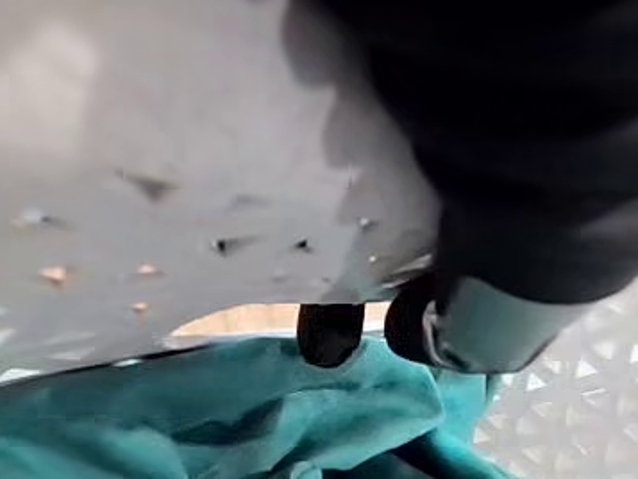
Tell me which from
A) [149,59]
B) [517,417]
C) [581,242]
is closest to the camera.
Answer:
[149,59]

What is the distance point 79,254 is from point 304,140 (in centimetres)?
3.0

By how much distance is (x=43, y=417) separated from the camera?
105mm

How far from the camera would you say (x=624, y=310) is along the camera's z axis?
197 millimetres

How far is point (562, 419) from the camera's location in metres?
0.196

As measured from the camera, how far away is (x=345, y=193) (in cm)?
7.0

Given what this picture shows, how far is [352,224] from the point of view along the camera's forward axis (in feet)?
0.259

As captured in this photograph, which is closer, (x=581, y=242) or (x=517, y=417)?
(x=581, y=242)

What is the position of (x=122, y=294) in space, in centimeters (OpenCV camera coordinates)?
(-3.0, 0.8, 7.7)

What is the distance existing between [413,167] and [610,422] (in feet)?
0.568

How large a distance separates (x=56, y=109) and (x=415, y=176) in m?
0.044

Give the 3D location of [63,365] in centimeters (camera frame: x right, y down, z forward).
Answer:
(-5.2, 2.5, 10.2)

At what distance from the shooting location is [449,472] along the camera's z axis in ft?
0.541

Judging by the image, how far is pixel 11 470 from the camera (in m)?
0.098

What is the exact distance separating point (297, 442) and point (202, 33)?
0.119 metres

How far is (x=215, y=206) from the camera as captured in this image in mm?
63

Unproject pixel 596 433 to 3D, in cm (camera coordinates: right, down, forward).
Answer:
(9.7, 6.9, 19.9)

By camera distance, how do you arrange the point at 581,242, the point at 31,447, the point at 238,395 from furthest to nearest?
the point at 238,395 → the point at 31,447 → the point at 581,242

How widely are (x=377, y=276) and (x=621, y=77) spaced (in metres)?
0.063

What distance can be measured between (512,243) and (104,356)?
0.079 metres

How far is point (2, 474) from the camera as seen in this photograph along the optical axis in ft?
0.319

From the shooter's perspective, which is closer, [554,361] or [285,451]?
[285,451]

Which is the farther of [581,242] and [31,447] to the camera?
[31,447]
